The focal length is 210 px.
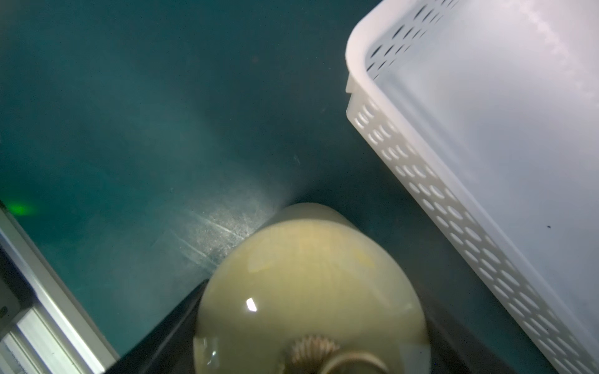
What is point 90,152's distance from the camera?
18.9 centimetres

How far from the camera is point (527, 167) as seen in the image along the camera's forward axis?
17.1cm

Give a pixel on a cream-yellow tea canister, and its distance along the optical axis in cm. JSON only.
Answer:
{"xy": [307, 269], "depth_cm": 6.6}

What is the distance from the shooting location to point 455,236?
154 mm

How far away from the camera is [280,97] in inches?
7.18

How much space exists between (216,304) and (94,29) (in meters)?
0.26

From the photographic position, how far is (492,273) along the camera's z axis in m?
0.14

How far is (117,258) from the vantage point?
0.18 m

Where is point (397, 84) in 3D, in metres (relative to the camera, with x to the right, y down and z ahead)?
(0.082, -0.073, 0.175)

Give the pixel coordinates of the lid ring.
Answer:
(353,356)

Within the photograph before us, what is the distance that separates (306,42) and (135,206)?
20.2 cm

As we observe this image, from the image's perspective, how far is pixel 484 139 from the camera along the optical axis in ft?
0.57

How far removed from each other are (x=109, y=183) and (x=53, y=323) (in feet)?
0.40

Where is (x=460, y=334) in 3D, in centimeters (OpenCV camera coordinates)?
(5.0, 4.5, 6.5)

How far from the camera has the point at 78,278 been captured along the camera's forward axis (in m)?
0.19

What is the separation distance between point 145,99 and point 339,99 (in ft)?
0.57
